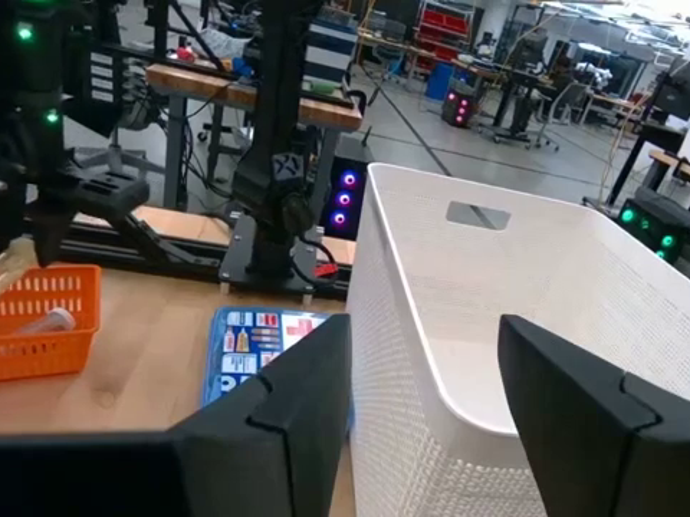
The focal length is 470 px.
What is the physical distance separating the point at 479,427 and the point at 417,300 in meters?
0.375

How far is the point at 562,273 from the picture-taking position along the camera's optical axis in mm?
558

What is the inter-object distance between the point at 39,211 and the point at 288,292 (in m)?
0.291

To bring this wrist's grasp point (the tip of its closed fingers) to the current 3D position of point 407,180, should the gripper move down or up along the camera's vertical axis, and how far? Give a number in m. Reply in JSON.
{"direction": "up", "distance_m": 0.104}

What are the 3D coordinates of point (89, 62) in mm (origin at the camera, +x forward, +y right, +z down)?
(1745, -908, -703)

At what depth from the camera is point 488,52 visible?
5.416 metres

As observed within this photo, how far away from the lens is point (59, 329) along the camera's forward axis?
461mm

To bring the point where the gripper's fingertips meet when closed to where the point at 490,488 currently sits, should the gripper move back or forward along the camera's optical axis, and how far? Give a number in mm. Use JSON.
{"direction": "forward", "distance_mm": 106}

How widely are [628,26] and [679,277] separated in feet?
19.390

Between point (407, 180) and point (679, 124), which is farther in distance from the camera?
point (679, 124)

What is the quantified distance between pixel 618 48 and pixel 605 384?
20.788 ft

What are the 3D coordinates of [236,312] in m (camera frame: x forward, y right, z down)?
(0.501, -0.112, 0.057)

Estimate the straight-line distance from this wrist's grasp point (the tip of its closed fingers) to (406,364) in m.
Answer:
0.166

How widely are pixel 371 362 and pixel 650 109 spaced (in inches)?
156.92

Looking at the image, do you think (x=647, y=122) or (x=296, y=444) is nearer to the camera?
(x=296, y=444)

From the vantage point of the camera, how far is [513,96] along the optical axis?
532.4 cm

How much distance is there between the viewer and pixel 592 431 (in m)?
0.065

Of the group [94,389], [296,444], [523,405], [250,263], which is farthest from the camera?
[250,263]

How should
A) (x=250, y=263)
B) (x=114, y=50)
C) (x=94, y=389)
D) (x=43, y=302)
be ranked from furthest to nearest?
(x=114, y=50) → (x=250, y=263) → (x=43, y=302) → (x=94, y=389)

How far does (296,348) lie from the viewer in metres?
0.087

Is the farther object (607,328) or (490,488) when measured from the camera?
(607,328)

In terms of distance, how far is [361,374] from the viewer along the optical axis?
1.355 feet

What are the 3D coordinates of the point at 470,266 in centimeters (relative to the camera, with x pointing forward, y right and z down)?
(55.4, 15.3, 1.0)

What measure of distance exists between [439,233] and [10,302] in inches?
17.48

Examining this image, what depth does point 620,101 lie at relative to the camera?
491.2 cm

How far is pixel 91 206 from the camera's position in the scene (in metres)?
0.384

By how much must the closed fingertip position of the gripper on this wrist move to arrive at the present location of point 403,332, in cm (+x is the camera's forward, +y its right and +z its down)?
(17.1, 1.5, 2.6)
